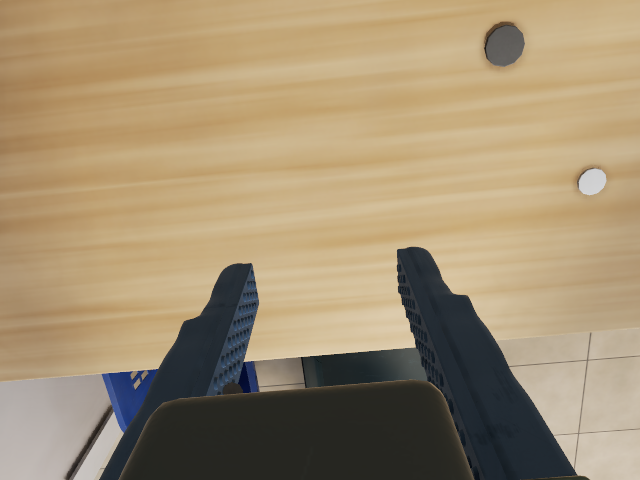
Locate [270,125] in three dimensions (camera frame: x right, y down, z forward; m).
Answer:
(-0.038, -0.088, 0.356)

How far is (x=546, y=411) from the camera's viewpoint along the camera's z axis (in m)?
1.549

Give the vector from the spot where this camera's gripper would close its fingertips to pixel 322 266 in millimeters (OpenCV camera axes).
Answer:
(0, 10, 230)

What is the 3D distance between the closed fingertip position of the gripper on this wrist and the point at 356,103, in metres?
0.216

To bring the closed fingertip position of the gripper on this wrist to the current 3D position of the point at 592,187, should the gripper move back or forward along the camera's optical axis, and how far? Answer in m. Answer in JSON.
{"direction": "forward", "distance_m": 0.200}

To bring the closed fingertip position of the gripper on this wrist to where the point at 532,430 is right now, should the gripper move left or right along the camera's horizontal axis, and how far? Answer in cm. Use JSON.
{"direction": "right", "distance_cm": 3.5}

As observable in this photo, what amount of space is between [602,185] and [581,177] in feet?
0.062

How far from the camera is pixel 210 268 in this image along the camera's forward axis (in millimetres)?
400

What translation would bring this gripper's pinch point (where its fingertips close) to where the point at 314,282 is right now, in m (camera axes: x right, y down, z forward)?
(-0.007, 0.024, 0.236)

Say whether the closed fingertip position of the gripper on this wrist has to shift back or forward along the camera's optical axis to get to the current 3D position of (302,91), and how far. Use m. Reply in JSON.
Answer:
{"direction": "forward", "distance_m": 0.178}

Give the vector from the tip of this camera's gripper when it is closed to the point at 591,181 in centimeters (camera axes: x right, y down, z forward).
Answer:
(21.1, -5.9, 19.8)

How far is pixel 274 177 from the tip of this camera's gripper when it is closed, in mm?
215

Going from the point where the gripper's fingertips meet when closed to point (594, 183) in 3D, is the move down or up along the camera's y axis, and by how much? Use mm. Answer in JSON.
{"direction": "up", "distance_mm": 58}

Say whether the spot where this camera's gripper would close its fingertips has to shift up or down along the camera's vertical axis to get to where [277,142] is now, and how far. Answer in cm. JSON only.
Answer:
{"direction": "up", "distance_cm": 8.9}

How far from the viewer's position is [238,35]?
33.3 centimetres

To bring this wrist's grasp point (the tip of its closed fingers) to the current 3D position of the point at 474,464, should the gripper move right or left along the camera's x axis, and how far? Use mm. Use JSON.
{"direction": "right", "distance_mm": 24}

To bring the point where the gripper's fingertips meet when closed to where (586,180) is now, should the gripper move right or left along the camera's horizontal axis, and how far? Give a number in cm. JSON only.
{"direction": "right", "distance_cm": 20.7}

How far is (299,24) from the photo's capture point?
0.330 m

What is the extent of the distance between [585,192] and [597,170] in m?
0.019
